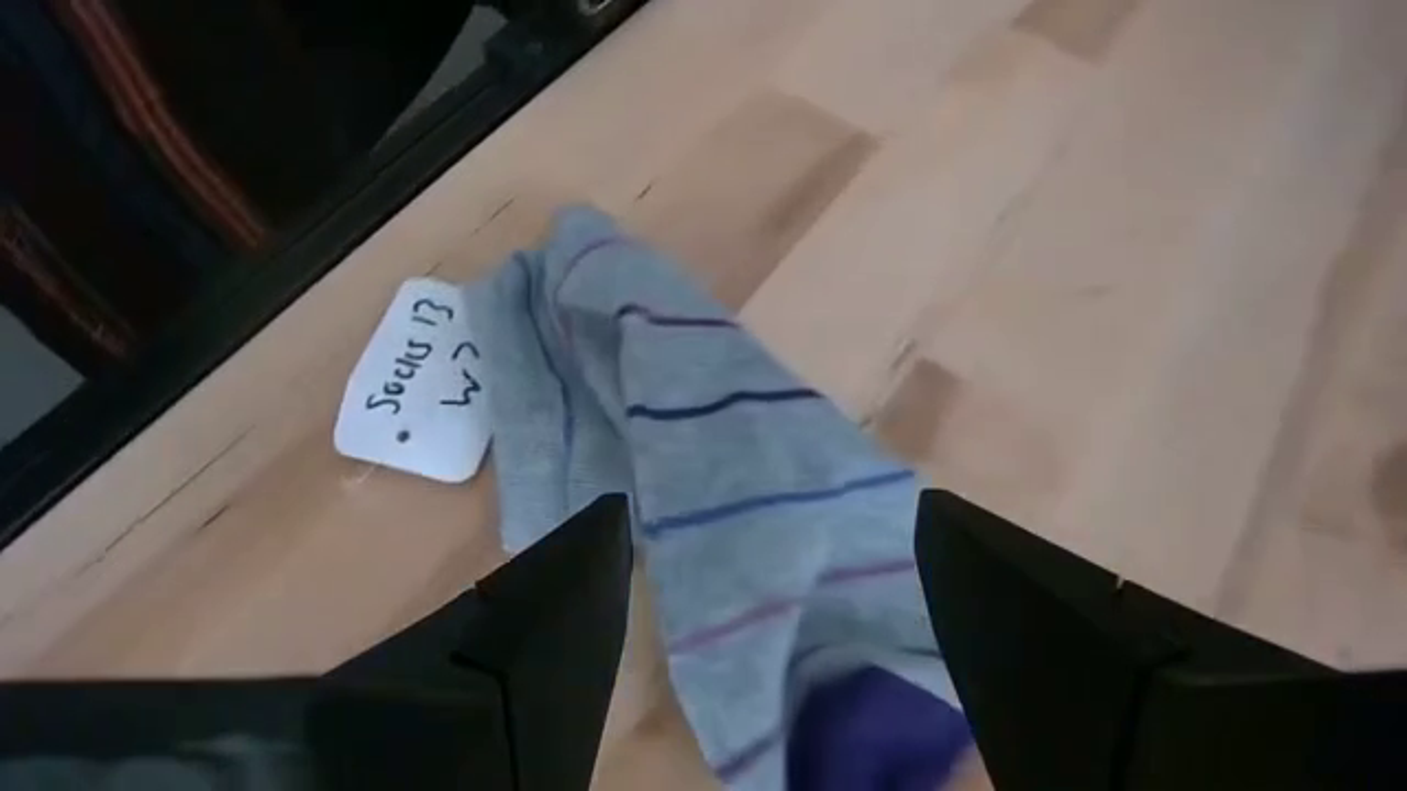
range to the handwritten tag at pixel 416,407: 18cm.
breadth of the handwritten tag at pixel 416,407: 4cm.
